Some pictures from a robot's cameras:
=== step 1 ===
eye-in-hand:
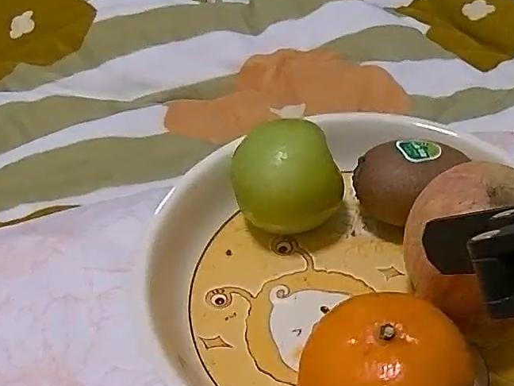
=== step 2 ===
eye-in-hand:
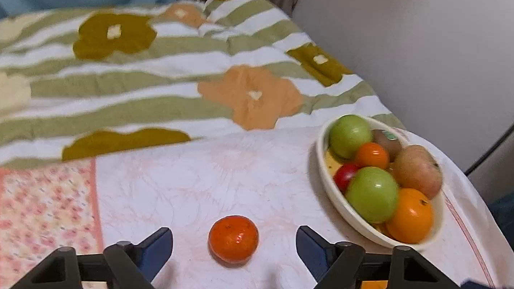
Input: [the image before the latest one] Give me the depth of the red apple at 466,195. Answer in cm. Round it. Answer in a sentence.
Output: It's roughly 21 cm from the lens.
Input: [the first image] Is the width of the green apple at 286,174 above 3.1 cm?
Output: yes
